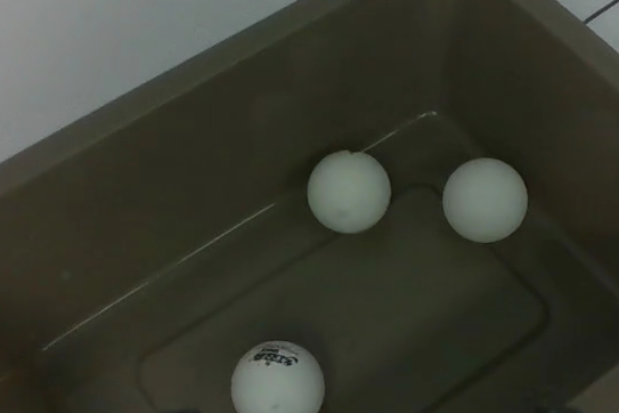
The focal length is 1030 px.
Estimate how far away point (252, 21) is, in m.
0.47
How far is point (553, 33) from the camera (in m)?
0.45
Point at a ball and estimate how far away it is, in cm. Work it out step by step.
Pixel: (276, 387)
Endpoints: (230, 388), (324, 388)
Apparent size = 324 - 230 = 94 px
True size ≈ 4.0 cm
Depth = focal length * true size / apparent size = 1030 * 4.0 / 94 = 43.8 cm
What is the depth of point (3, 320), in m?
0.45
